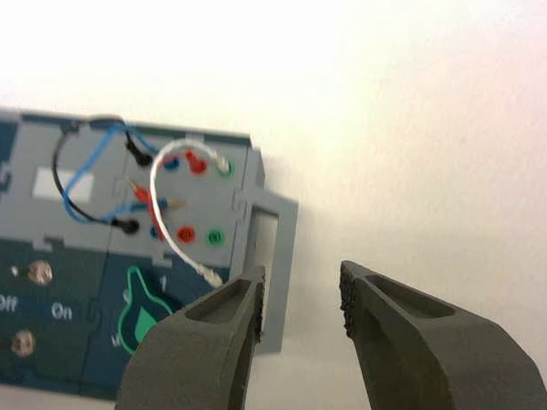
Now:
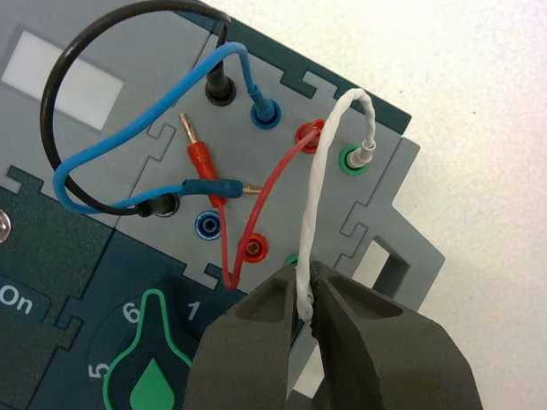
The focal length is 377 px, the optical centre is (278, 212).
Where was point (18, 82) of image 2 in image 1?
[42, 193]
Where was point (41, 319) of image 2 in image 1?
[78, 319]
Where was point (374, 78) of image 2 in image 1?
[251, 130]
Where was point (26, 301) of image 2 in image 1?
[67, 312]
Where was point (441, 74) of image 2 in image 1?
[291, 113]
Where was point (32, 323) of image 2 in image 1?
[73, 323]
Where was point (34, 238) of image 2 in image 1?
[65, 272]
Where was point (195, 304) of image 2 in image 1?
[163, 278]
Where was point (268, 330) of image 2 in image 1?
on the gripper
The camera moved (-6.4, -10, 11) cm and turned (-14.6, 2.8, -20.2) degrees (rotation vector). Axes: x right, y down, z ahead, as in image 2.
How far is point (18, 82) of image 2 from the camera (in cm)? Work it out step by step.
Match in image 1: (42, 193)
Lens distortion: small
Corrected for the turn = (42, 193) rotated by (14.6, -2.8, 20.2) degrees = (38, -3)
Parallax in y = -3 - 82 = -85 px
Pixels from centre = -3 - 212 = -215 px
Depth = (focal length * move down - pixels from centre * move ahead) / parallax = (377 * (-10) - (-215) * 11) / (-85) = (-3770 - (-2365)) / (-85) = -1405 / (-85) = 16.5 cm
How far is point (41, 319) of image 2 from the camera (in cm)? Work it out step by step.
Match in image 1: (78, 319)
Lens distortion: small
Corrected for the turn = (78, 319) rotated by (14.6, -2.8, 20.2) degrees = (49, 145)
Parallax in y = 145 - 319 = -174 px
Pixels from centre = 145 - 212 = -67 px
Depth = (focal length * move down - pixels from centre * move ahead) / parallax = (377 * (-10) - (-67) * 11) / (-174) = (-3770 - (-737)) / (-174) = -3033 / (-174) = 17.4 cm
